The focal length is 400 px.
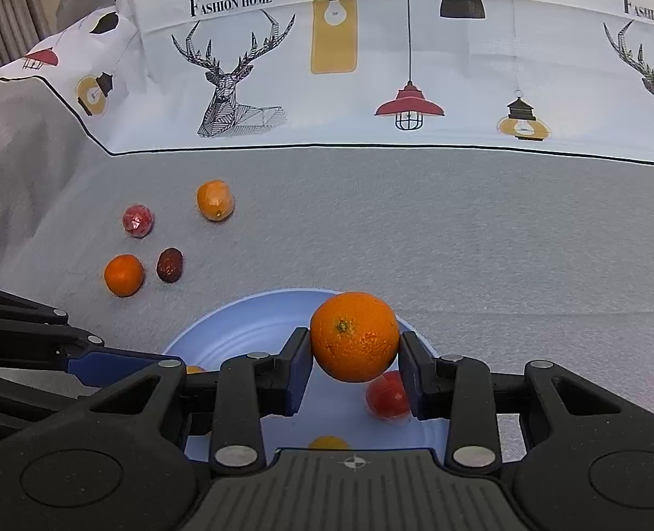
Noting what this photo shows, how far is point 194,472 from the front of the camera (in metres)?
0.05

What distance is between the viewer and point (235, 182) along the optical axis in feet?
1.36

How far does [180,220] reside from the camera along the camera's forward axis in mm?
386

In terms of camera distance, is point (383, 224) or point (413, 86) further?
point (413, 86)

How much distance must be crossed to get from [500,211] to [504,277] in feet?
0.25

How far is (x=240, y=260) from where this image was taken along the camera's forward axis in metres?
0.34

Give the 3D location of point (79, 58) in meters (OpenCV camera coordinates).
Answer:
(-0.368, -0.291, 0.448)

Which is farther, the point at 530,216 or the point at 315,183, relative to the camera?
the point at 315,183

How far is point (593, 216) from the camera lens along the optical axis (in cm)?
30.9

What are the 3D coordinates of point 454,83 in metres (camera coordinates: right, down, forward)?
(0.153, -0.220, 0.437)

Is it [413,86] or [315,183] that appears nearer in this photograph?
[315,183]

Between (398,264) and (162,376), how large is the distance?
24.3cm

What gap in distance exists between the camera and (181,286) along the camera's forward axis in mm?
328

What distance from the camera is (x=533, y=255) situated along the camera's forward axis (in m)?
0.29

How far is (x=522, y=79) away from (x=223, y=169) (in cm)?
37.5

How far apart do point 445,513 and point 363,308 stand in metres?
0.10

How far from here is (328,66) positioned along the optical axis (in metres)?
0.47

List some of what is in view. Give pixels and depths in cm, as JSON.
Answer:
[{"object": "orange", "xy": [354, 336], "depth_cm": 14.0}]
